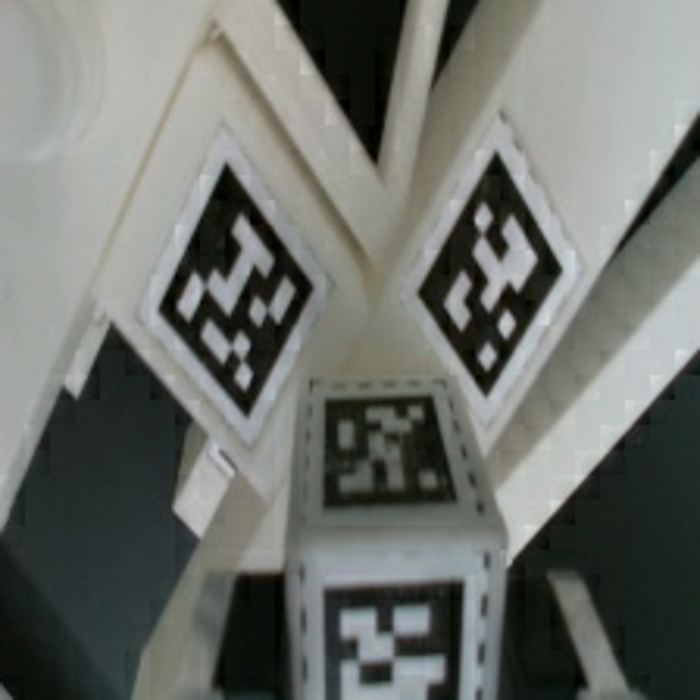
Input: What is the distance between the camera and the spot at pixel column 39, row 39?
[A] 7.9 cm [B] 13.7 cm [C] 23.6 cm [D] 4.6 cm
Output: [A] 7.9 cm
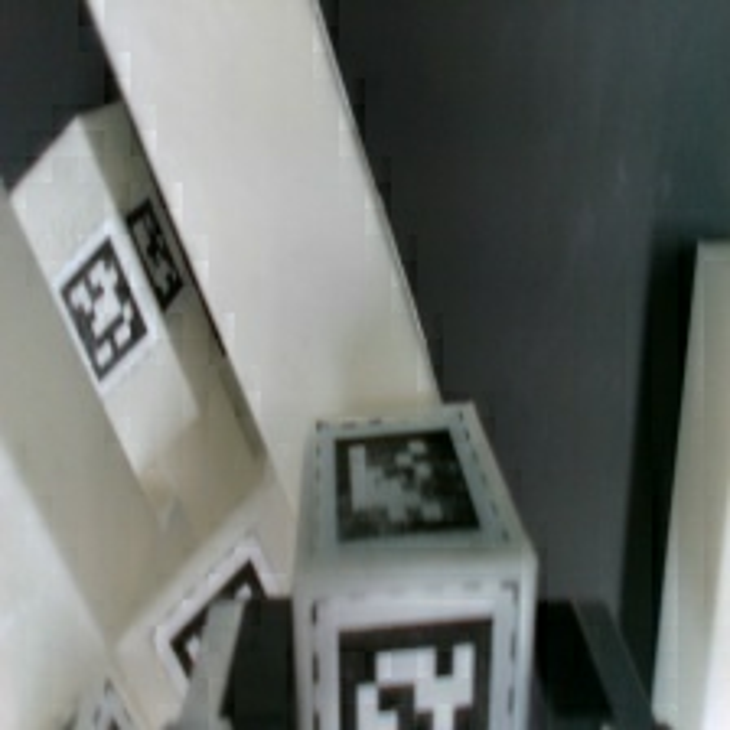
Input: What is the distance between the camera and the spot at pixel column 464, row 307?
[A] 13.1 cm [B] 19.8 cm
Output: [B] 19.8 cm
